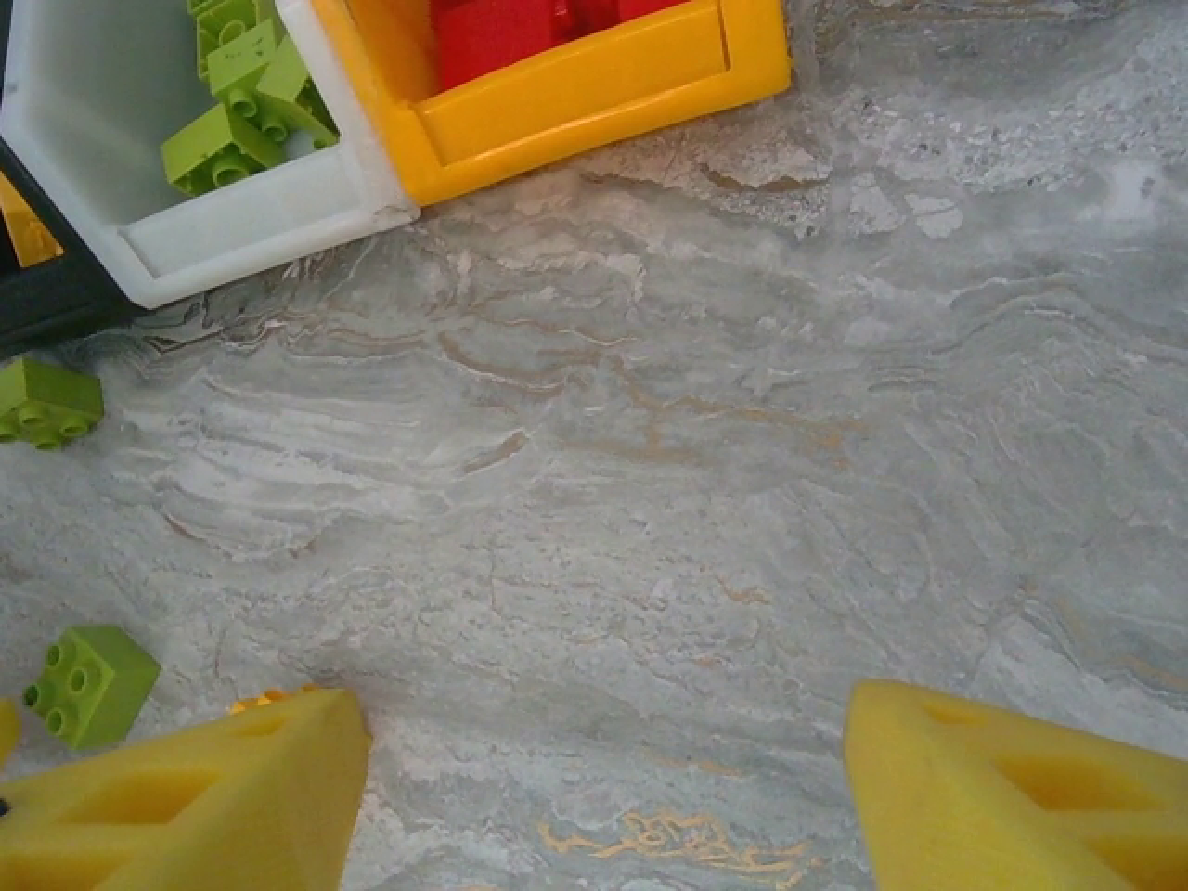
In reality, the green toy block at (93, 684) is 41 millimeters wide.
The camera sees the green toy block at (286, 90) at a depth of 233 millimeters.
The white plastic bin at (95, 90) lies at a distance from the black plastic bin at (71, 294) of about 78 millimeters.
